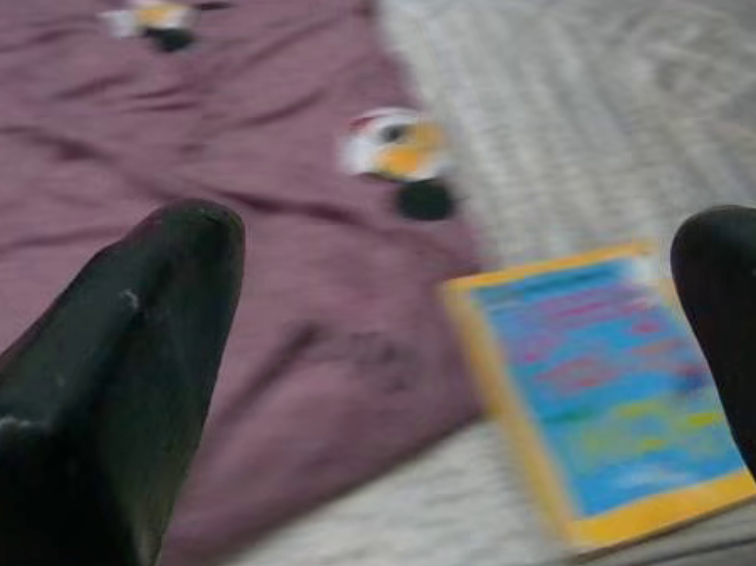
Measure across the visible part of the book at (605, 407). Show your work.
Physical size ≈ 18.2 cm
Edges: (546, 262), (656, 531)
Apparent size = √((656 - 546)² + (531 - 262)²) = 291 px
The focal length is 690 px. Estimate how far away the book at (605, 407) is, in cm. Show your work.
Distance = focal length · physical size / apparent size = 690 · 18.2 / 291 = 43.2 cm
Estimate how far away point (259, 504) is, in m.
0.34
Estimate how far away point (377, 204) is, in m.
0.51
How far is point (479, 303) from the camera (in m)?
0.45
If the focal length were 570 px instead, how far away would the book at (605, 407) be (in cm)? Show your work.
Distance = focal length · physical size / apparent size = 570 · 18.2 / 291 = 35.6 cm
